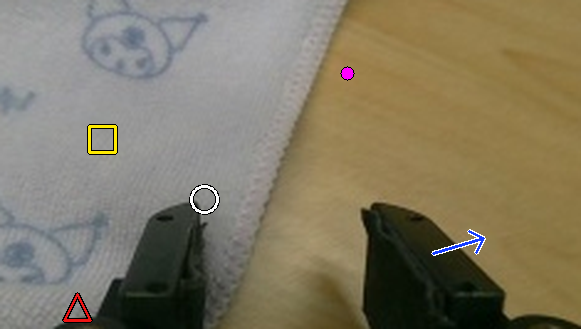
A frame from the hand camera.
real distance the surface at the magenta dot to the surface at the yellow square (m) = 0.07
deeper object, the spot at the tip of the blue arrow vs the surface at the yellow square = spot at the tip of the blue arrow
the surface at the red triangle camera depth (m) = 0.09
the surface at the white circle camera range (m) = 0.10
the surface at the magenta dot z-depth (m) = 0.14
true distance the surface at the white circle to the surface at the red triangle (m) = 0.03
